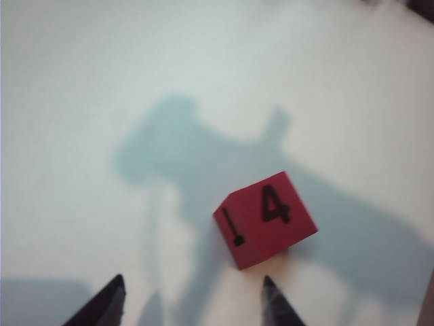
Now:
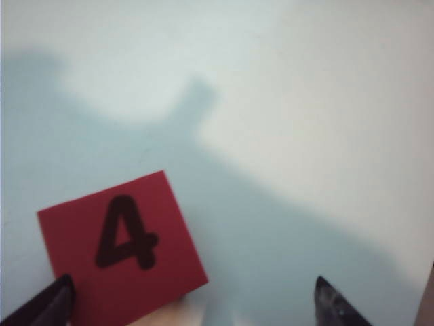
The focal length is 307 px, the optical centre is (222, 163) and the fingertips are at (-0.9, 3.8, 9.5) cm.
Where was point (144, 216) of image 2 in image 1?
[280, 196]
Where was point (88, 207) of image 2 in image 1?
[253, 191]
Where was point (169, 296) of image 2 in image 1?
[300, 237]
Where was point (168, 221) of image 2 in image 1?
[292, 199]
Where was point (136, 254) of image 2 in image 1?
[280, 215]
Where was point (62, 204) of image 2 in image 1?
[241, 189]
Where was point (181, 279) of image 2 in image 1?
[304, 229]
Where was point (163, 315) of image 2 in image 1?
[275, 260]
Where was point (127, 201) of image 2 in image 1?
[269, 188]
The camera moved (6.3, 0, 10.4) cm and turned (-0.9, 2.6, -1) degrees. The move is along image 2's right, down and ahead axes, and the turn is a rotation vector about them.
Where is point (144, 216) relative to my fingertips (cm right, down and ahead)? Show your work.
Same point in image 1: (280, 196)
Lens distortion: small
With the camera's turn undone = (280, 196) rotated by (0.9, -2.6, 1) degrees = (265, 192)
Shift in x = 265 - 144 = 121 px
Pixels from centre = 265 - 222 = 43 px
Depth = (focal length * move right - pixels from centre * move ahead) / shift = (307 * 6.3 - 43 * 10.4) / 121 = (1934.1 - 447.2) / 121 = 1486.9 / 121 = 12.3 cm
Right of the camera = (x - centre x) * depth / focal length = (144 - 222) * 12.3 / 307 = -3.1 cm
Down from the camera = (y - centre y) * depth / focal length = (216 - 163) * 12.3 / 307 = 2.1 cm
From the fingertips = (right, down, depth) - fingertips = (-3.1, 2.1, 12.3) - (-0.9, 3.8, 9.5) = (-2.2, -1.7, 2.8) cm
Between the fingers? no
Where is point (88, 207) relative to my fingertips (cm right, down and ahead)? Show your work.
Same point in image 1: (253, 191)
Lens distortion: small
With the camera's turn undone = (253, 191) rotated by (0.9, -2.6, 1) degrees = (239, 186)
Shift in x = 239 - 88 = 151 px
Pixels from centre = 239 - 222 = 17 px
Depth = (focal length * move right - pixels from centre * move ahead) / shift = (307 * 6.3 - 17 * 10.4) / 151 = (1934.1 - 176.8) / 151 = 1757.3 / 151 = 11.6 cm
Right of the camera = (x - centre x) * depth / focal length = (88 - 222) * 11.6 / 307 = -5.1 cm
Down from the camera = (y - centre y) * depth / focal length = (207 - 163) * 11.6 / 307 = 1.7 cm
From the fingertips = (right, down, depth) - fingertips = (-5.1, 1.7, 11.6) - (-0.9, 3.8, 9.5) = (-4.2, -2.1, 2.1) cm
Between the fingers? no
